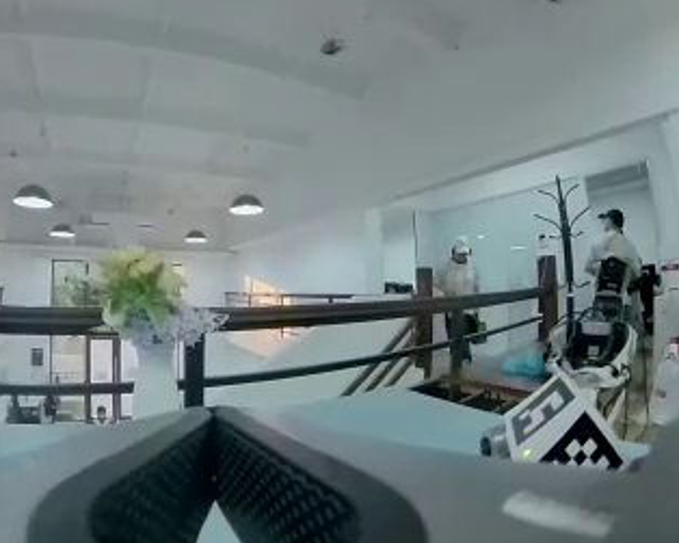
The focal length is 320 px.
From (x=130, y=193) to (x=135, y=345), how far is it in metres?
6.206

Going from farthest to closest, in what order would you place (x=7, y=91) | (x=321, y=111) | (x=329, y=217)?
(x=329, y=217) > (x=321, y=111) > (x=7, y=91)

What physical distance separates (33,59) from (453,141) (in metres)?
4.761

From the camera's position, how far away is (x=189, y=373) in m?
0.900

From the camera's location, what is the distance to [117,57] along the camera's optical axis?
258.8 centimetres

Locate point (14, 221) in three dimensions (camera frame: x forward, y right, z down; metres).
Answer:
(4.084, -6.054, -0.929)

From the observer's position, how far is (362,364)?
140.4 cm

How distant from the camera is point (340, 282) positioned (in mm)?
5138

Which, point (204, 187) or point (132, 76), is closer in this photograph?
point (132, 76)

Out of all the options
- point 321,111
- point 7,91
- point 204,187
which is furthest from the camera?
point 204,187

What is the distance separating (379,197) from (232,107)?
238.8cm

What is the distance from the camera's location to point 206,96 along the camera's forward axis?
3744 mm

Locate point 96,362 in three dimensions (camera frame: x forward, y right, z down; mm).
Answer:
(5886, -5324, 2243)

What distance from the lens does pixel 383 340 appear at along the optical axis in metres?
3.560

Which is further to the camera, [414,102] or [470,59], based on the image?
[414,102]

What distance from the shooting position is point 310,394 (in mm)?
2865

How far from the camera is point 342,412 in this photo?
90.7 centimetres

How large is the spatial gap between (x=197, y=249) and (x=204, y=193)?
3.902ft

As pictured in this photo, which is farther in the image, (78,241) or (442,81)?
(78,241)

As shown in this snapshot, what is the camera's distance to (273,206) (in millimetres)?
6190

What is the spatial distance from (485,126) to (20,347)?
8.781 m

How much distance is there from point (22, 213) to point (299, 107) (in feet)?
18.389

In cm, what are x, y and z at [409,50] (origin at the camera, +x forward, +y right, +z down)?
(348.1, 96.0, -245.6)
